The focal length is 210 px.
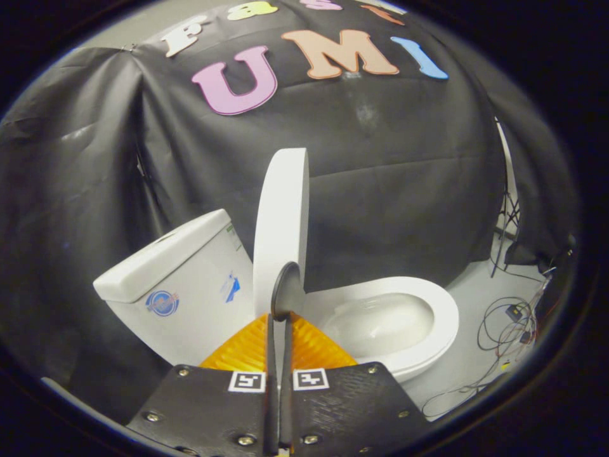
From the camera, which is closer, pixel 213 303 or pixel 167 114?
pixel 213 303

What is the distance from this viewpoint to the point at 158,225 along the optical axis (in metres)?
0.566

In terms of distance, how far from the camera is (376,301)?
480 millimetres

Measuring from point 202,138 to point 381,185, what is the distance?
70.0cm

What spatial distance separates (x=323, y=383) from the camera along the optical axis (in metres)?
0.059

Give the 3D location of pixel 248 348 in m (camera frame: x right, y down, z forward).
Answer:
(-0.027, 0.072, 0.088)

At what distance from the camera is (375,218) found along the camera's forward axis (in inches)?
29.09

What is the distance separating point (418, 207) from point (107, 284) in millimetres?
892

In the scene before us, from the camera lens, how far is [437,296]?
15.35 inches

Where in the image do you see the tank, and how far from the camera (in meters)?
(172, 280), 0.247 meters

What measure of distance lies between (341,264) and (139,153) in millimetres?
918

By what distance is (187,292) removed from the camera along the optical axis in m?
0.269

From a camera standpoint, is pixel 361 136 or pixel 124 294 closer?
pixel 124 294

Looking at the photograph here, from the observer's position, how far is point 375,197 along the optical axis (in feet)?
2.347

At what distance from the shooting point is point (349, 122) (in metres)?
0.634

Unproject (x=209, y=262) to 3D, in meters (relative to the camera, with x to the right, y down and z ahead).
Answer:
(-0.173, 0.071, 0.348)

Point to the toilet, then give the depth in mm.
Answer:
(394,317), 431 mm

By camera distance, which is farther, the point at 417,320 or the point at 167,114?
the point at 167,114

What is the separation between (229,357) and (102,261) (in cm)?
56.1
